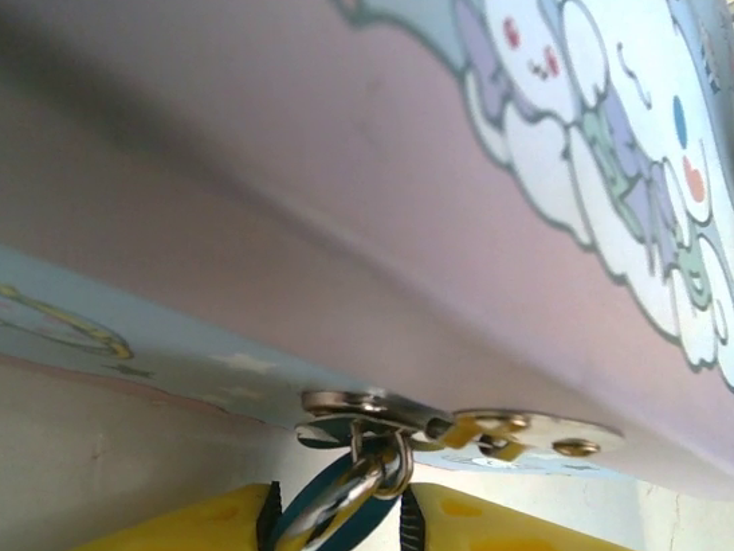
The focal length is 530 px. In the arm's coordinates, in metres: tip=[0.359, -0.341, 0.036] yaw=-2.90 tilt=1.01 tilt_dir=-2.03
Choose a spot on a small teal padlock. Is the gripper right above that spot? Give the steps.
Small teal padlock: at (321, 530)
Spot straight below the gripper: (341, 508)
Offset right in the image ≈ -0.017 m
Offset up in the image ≈ 0.000 m
Image right, in the arm's axes = (cos(yaw), sin(yaw)) = (cos(-2.90), sin(-2.90)) = (-0.971, -0.239)
Image up, in the arm's axes = (-sin(yaw), cos(yaw)) = (0.239, -0.971)
Move = offset right × image right + offset up × image up = -0.017 × (-0.971, -0.239) + 0.000 × (0.239, -0.971) = (0.017, 0.004) m
New position = tip + move = (0.359, -0.341) + (0.017, 0.004) = (0.376, -0.337) m
Distance to move = √(0.017² + 0.004²) = 0.017 m
Lined up (within 0.02 m)? 0.017 < 0.02, so yes
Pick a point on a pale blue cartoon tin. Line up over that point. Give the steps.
Pale blue cartoon tin: at (439, 192)
Spot straight below the gripper: (341, 508)
Offset right in the image ≈ -0.040 m, ignoring height (the point only appears right of the landing spot because of the viewpoint)
Offset up in the image ≈ 0.028 m
Image right, in the arm's axes = (cos(yaw), sin(yaw)) = (cos(-2.90), sin(-2.90)) = (-0.971, -0.239)
Image up, in the arm's axes = (-sin(yaw), cos(yaw)) = (0.239, -0.971)
Move = offset right × image right + offset up × image up = -0.040 × (-0.971, -0.239) + 0.028 × (0.239, -0.971) = (0.046, -0.018) m
New position = tip + move = (0.359, -0.341) + (0.046, -0.018) = (0.405, -0.359) m
Distance to move = √(0.046² + (-0.018)²) = 0.049 m
Lined up already (within 0.02 m)? 0.049 ≥ 0.02, so no
